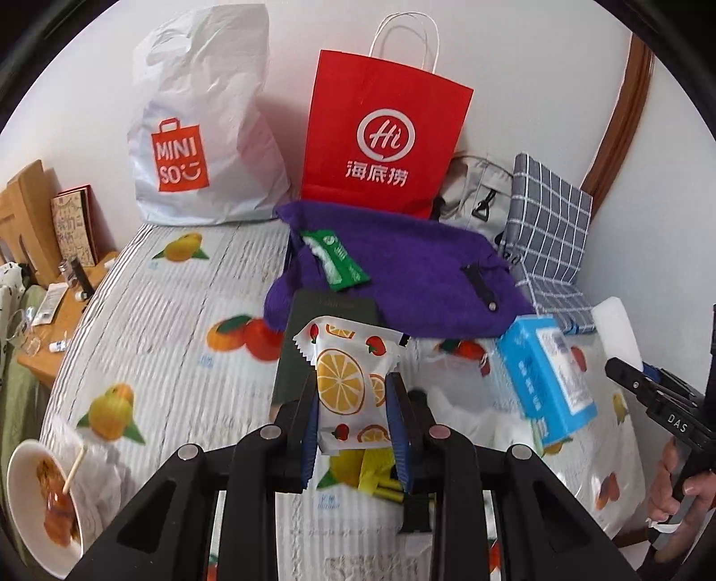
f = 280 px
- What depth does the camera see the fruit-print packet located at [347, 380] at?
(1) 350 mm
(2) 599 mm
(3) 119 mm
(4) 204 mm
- 3
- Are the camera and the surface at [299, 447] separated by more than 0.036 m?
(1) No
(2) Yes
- 2
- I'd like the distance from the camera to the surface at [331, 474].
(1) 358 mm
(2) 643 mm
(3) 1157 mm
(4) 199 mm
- 4
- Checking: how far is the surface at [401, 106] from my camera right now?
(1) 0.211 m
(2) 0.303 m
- 2
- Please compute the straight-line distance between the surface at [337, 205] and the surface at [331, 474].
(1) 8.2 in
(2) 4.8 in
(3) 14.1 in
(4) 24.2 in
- 3
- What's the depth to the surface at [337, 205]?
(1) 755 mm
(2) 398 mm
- 2
